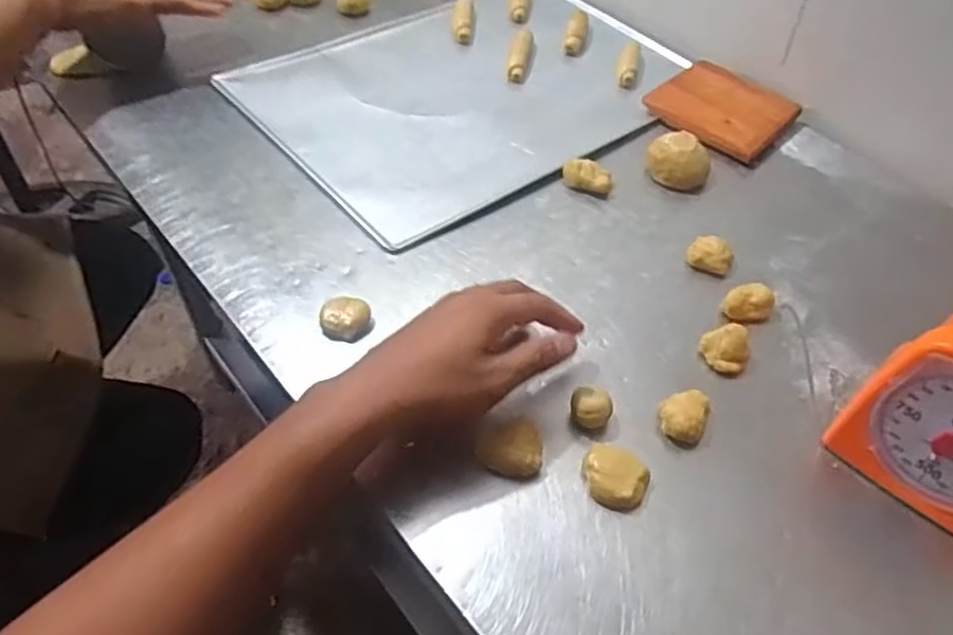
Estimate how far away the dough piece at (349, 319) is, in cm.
52.7
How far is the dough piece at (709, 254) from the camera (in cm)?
61.3
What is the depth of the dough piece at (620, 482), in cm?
45.5
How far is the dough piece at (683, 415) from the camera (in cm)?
49.6
